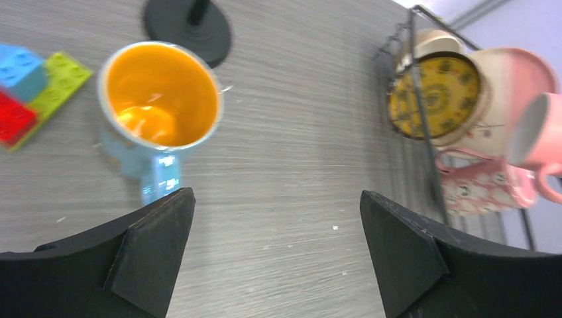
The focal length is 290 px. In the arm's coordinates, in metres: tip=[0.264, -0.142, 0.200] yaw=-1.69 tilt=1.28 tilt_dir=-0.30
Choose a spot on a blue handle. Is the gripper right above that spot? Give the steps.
Blue handle: pixel (160, 178)
Where the gripper would land: (183, 230)
Offset right in the image ≈ -0.044 m
Offset up in the image ≈ 0.024 m
Image right, in the arm's axes = (cos(yaw), sin(yaw)) = (cos(-1.69), sin(-1.69)) = (-0.119, -0.993)
Image up, in the arm's axes = (-sin(yaw), cos(yaw)) = (0.993, -0.119)
Move = offset right × image right + offset up × image up = -0.044 × (-0.119, -0.993) + 0.024 × (0.993, -0.119) = (0.029, 0.041) m
New position = tip + move = (0.264, -0.142) + (0.029, 0.041) = (0.293, -0.101) m
Length of the move = √(0.029² + 0.041²) = 0.050 m
Lined up (within 0.02 m)? 0.050 ≥ 0.02, so no
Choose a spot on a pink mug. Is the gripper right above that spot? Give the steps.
Pink mug: pixel (488, 187)
Where the gripper would land: (183, 230)
Offset right in the image ≈ 0.435 m
Offset up in the image ≈ 0.081 m
Image right, in the arm's axes = (cos(yaw), sin(yaw)) = (cos(-1.69), sin(-1.69)) = (-0.119, -0.993)
Image up, in the arm's axes = (-sin(yaw), cos(yaw)) = (0.993, -0.119)
Move = offset right × image right + offset up × image up = 0.435 × (-0.119, -0.993) + 0.081 × (0.993, -0.119) = (0.029, -0.442) m
New position = tip + move = (0.264, -0.142) + (0.029, -0.442) = (0.293, -0.584) m
Length of the move = √(0.029² + (-0.442)²) = 0.443 m
Lined up (within 0.02 m)? 0.443 ≥ 0.02, so no
